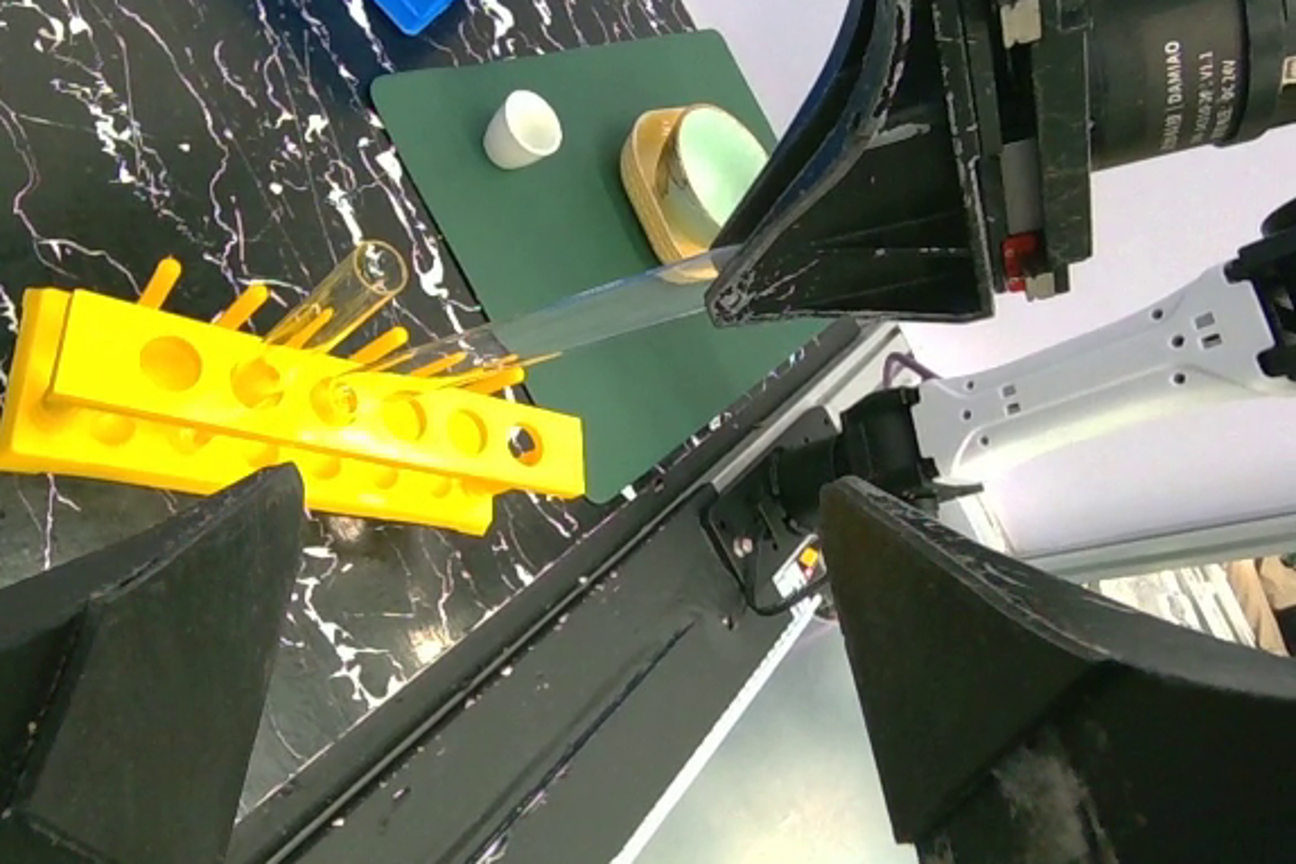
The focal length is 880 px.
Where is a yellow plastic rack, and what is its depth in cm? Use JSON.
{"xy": [145, 395], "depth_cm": 30.1}
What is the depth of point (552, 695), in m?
0.48
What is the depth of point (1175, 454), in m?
0.79
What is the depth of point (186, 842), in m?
0.10
